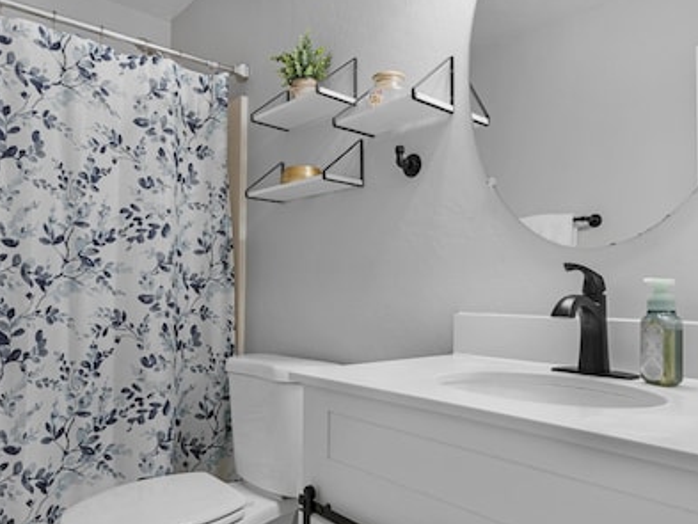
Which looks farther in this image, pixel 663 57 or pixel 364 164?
pixel 364 164

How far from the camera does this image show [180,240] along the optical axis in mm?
1944

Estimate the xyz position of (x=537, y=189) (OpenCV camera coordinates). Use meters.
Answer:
(0.41, -0.16, 1.20)

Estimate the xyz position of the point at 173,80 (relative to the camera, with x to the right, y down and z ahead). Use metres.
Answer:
(-0.63, -0.65, 1.94)

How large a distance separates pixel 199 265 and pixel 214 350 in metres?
0.32

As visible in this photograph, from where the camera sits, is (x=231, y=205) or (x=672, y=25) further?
(x=231, y=205)

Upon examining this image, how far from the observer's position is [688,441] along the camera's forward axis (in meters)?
0.55

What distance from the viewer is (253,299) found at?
2.09 meters

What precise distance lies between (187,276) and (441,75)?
3.70 feet

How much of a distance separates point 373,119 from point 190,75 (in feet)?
2.92

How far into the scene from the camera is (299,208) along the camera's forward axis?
189 cm

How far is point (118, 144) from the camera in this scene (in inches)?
71.4

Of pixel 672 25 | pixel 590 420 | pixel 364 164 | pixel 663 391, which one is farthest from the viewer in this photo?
pixel 364 164

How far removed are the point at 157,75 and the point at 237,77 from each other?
0.36 m

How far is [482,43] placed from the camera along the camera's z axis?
1.31 m

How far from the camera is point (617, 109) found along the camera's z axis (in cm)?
109

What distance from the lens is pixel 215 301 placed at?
79.9 inches

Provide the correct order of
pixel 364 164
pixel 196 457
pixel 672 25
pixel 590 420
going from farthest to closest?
1. pixel 196 457
2. pixel 364 164
3. pixel 672 25
4. pixel 590 420

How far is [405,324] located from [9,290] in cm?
118

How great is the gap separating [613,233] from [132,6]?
244 cm

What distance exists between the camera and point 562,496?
62cm

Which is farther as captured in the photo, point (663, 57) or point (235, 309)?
point (235, 309)

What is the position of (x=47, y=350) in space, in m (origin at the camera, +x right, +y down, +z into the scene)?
(-0.93, 0.27, 1.64)
